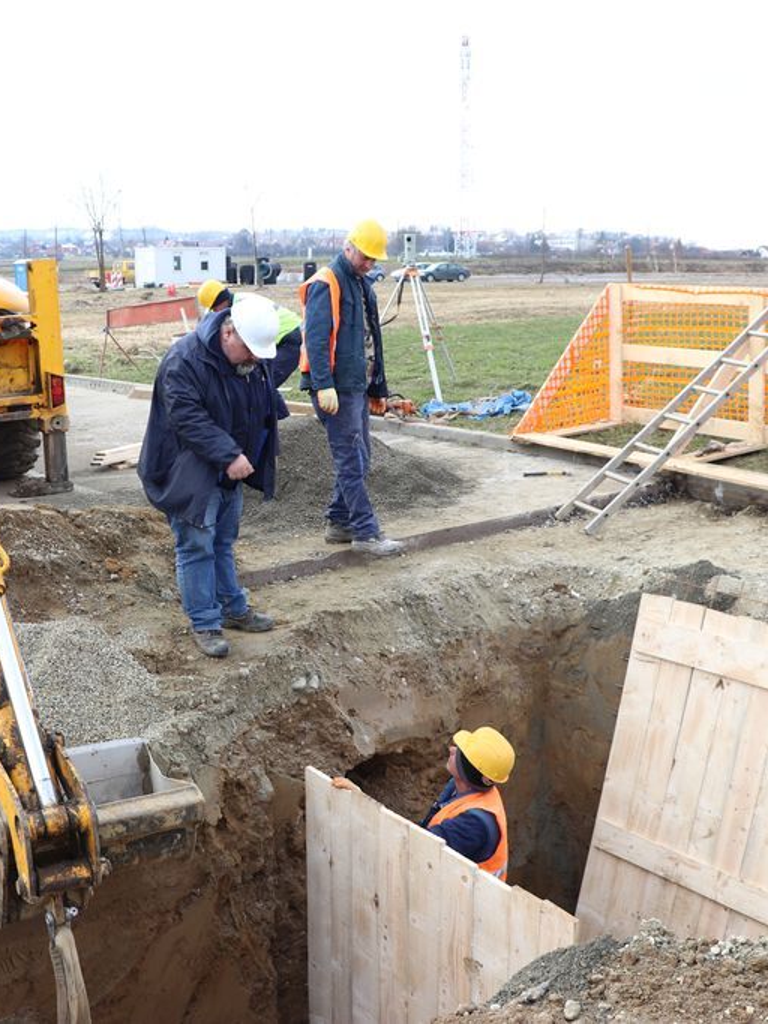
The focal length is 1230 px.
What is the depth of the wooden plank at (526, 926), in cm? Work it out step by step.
Edge pixels: (511, 885), (510, 977)
Actual span ~ 36.9 cm
Span in the image = sqrt((511 - 510)**2 + (977 - 885)**2) = 92 px
Distance from the camera = focal length * actual span / span in the image = 1230 * 36.9 / 92 = 493.3 cm
